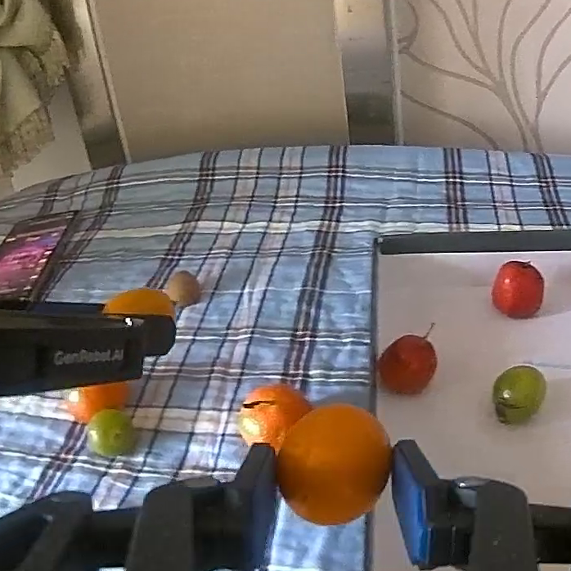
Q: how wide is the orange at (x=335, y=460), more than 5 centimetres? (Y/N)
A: N
